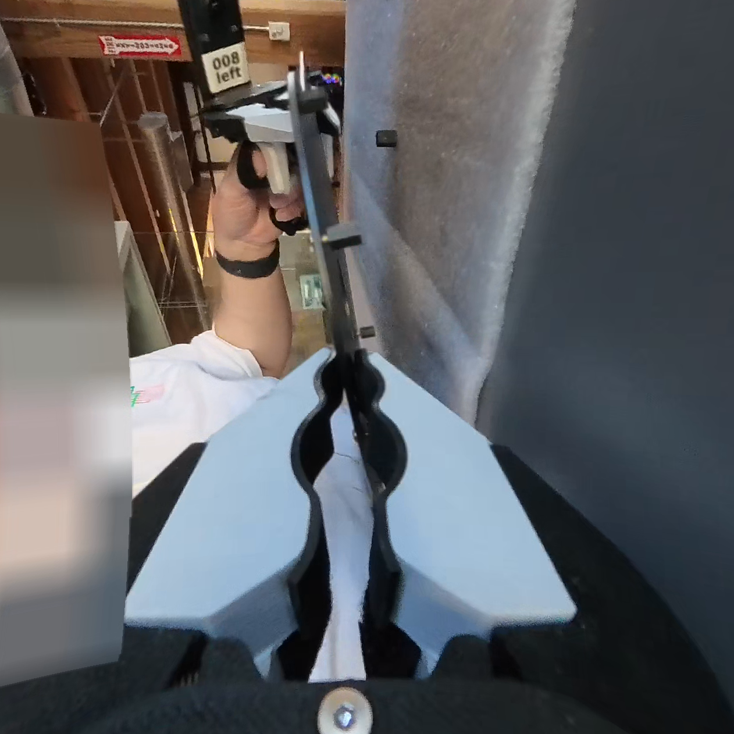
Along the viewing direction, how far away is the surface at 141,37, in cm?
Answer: Its depth is about 286.6cm.
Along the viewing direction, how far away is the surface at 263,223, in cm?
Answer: Its depth is about 44.8cm.
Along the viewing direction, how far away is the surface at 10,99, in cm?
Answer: Its depth is about 233.8cm.
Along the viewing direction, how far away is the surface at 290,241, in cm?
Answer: Its depth is about 397.3cm.
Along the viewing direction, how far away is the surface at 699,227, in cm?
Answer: Its depth is about 6.3cm.
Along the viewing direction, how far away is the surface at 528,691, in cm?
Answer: Its depth is about 5.1cm.
